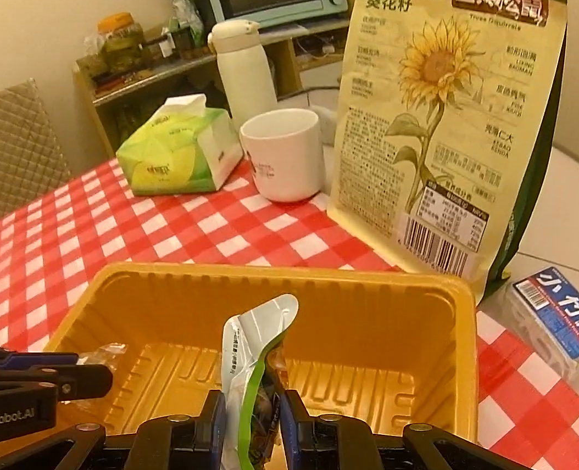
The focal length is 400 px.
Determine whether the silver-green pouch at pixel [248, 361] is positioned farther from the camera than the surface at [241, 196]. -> no
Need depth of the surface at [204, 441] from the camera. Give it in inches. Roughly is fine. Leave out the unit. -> 3
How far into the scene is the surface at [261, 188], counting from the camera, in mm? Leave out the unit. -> 458
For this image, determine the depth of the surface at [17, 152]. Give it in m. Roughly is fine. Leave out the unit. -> 1.07
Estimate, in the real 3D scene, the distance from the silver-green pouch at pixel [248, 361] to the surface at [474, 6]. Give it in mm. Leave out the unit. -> 281
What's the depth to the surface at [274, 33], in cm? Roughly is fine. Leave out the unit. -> 116
